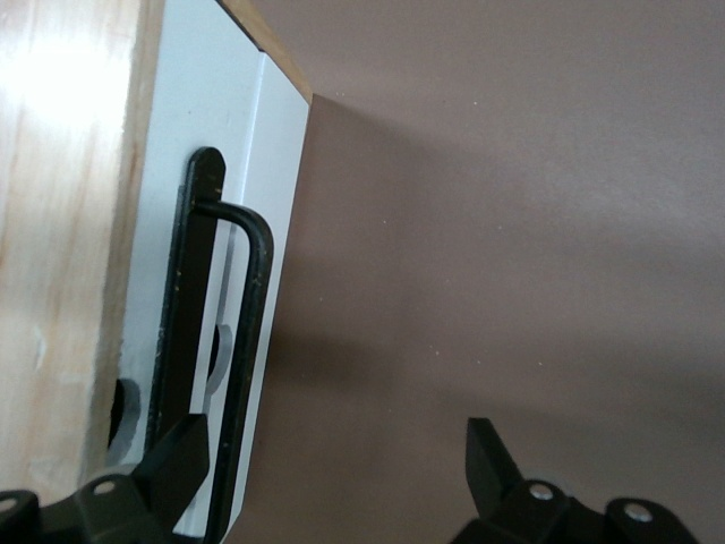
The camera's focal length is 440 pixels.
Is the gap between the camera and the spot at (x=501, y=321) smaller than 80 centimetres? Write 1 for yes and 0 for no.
1
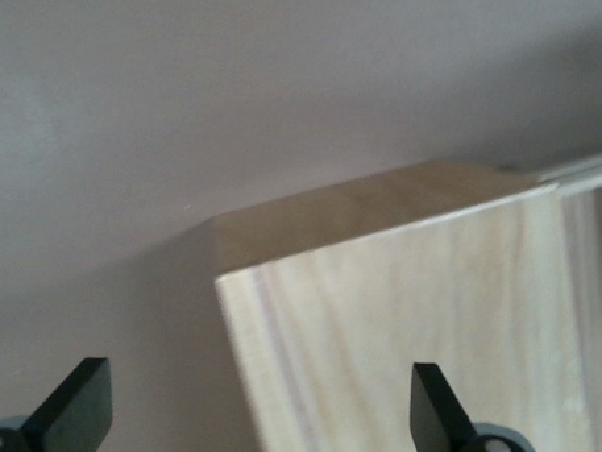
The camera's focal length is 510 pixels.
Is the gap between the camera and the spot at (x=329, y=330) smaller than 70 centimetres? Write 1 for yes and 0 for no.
1
